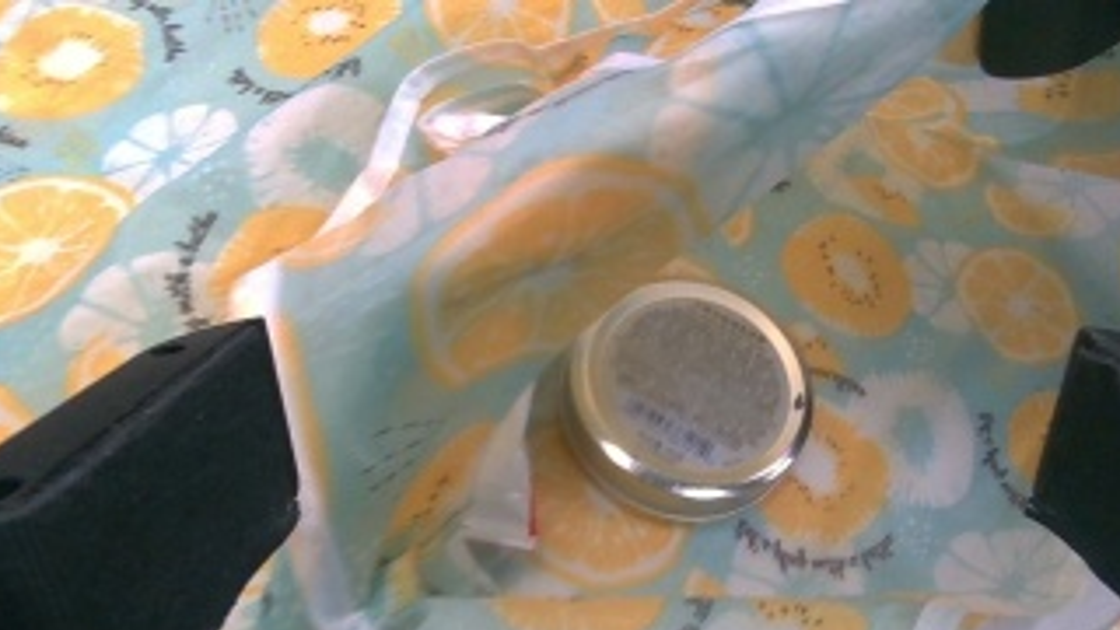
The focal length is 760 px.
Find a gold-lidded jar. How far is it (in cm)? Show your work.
Position in the image: (687, 404)
Edge pixels: (605, 484), (771, 319)
Apparent size = √((771 - 605)² + (484 - 319)²) = 234 px
Actual size ≈ 6.8 cm
Distance = focal length · actual size / apparent size = 760 · 6.8 / 234 = 22.1 cm
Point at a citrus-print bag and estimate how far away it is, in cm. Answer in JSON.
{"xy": [852, 225], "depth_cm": 26.9}
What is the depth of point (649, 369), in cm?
20.6
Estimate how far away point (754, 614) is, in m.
0.155
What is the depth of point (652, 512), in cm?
20.4
